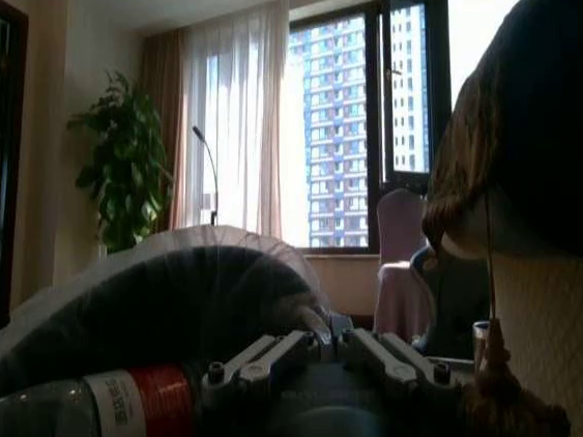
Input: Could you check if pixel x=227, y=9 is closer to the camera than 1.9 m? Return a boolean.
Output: false
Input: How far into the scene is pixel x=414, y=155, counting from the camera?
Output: roughly 2.86 m
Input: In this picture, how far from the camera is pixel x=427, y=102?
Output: roughly 2.86 m
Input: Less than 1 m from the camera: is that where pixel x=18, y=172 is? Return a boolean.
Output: false
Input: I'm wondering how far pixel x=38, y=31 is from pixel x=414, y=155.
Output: roughly 3.38 m
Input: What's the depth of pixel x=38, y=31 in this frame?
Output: roughly 2.97 m
